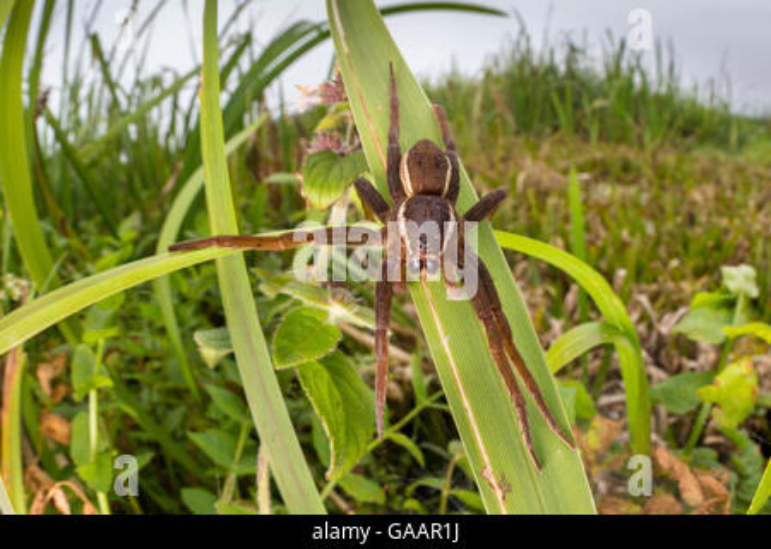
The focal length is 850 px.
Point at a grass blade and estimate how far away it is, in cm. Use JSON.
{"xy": [170, 239], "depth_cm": 17.4}
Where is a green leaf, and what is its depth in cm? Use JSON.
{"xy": [610, 318], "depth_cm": 15.3}
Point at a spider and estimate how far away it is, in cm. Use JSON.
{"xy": [424, 259], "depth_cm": 11.8}
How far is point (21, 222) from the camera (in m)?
0.161
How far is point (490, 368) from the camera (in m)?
0.113
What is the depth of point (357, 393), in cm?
12.9
